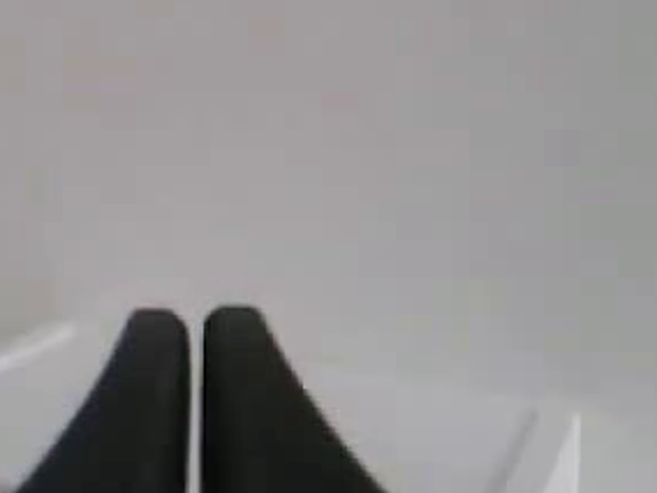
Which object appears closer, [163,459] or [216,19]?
[163,459]

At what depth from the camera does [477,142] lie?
641 millimetres

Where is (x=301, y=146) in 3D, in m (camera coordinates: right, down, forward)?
(-0.015, -0.058, 0.669)

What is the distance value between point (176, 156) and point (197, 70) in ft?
0.181

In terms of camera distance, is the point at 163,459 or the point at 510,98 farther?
the point at 510,98

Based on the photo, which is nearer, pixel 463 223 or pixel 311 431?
pixel 311 431

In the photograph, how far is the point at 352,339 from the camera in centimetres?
69.1

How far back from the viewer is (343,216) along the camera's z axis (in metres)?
0.673

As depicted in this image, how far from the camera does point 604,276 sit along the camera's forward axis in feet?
2.106

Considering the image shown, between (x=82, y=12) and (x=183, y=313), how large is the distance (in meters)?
0.198

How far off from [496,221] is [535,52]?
0.316 feet

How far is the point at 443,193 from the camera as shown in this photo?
65.4cm

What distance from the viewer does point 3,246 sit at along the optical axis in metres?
0.743

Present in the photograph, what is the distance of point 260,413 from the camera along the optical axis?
9.6 cm

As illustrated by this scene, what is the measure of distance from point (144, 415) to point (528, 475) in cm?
50.1

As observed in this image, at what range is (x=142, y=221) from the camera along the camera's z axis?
71.0 cm

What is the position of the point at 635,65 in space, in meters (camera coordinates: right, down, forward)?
(0.159, -0.095, 0.608)

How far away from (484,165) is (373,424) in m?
0.152

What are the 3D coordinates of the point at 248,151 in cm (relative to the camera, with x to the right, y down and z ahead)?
(-4.7, -5.6, 67.9)

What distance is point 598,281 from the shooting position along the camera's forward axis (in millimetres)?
643
